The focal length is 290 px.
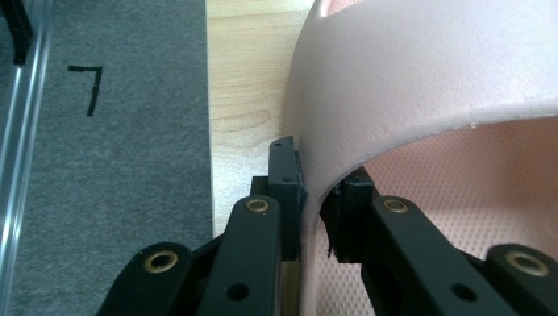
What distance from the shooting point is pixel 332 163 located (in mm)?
78

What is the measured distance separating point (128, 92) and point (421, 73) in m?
0.948

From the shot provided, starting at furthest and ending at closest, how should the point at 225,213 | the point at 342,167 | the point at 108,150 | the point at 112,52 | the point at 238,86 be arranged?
the point at 112,52, the point at 108,150, the point at 238,86, the point at 225,213, the point at 342,167

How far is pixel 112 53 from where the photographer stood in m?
0.900

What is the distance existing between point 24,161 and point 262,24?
2.995ft

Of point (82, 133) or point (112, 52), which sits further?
point (112, 52)

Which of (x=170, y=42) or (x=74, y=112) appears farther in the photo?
(x=170, y=42)

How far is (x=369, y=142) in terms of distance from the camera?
0.071m

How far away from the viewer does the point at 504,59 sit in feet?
0.204

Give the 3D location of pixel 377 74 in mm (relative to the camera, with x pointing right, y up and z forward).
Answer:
(27, 22, 76)

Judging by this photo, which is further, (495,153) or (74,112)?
(74,112)

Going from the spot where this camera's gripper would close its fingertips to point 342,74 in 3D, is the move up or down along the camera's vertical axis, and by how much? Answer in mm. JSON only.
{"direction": "up", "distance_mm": 31}

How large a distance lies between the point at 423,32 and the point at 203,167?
30.73 inches

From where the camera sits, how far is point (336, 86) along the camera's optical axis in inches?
3.32

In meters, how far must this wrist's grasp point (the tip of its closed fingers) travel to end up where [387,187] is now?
0.047

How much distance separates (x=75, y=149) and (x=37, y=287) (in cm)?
35.5

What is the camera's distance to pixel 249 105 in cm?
14.4

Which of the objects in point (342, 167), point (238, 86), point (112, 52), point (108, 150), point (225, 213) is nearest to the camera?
point (342, 167)

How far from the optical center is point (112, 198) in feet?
2.501

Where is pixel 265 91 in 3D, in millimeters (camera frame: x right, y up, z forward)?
(-6, 34, 147)

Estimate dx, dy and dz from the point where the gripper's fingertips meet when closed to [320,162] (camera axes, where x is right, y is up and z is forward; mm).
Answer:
(1, 5, -31)

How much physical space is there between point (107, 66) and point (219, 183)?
3.135ft

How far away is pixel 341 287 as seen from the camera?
0.343 feet

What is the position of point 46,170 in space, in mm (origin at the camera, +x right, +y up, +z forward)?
(-629, -36, 769)

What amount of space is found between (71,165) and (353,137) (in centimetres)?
91.9

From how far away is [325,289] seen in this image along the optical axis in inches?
4.09

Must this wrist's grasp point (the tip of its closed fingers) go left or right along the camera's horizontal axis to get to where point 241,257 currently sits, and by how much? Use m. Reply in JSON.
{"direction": "left", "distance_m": 0.018}
